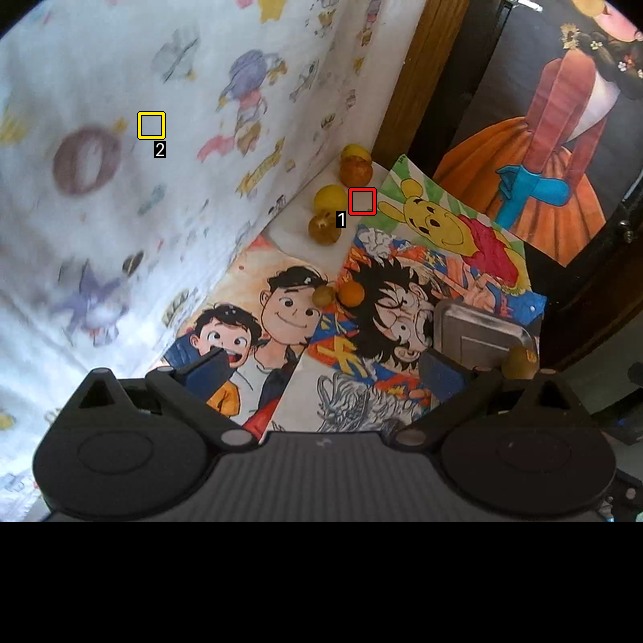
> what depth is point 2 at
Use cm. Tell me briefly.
That's 11.5 centimeters.
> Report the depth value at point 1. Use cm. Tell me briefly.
Close to 54.1 centimeters.
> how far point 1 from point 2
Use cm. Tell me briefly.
approx 45.9 centimeters
